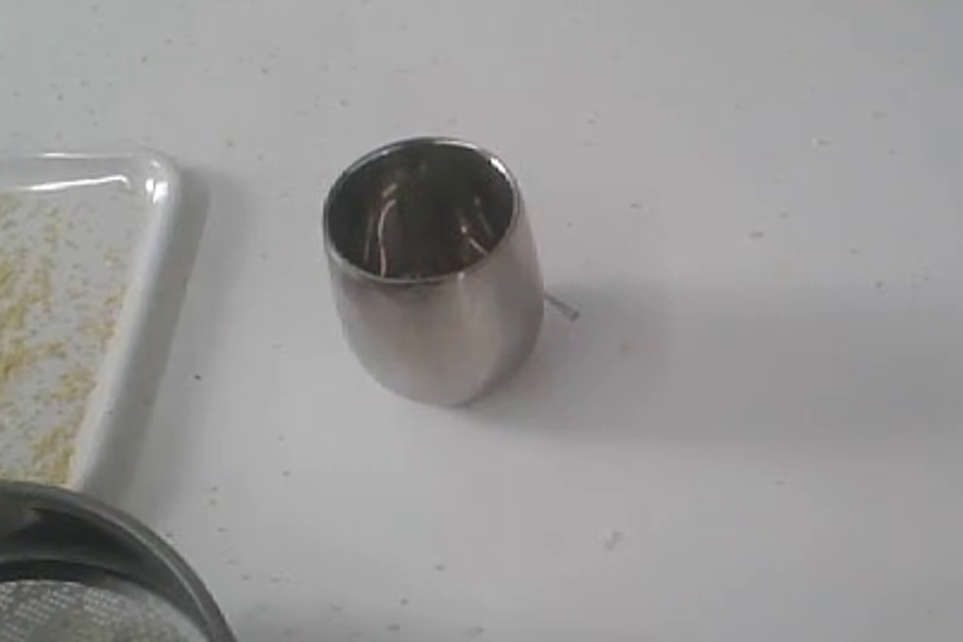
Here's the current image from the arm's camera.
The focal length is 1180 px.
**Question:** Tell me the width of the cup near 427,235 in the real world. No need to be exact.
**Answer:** 7 cm

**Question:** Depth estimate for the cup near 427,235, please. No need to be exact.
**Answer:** 44 cm

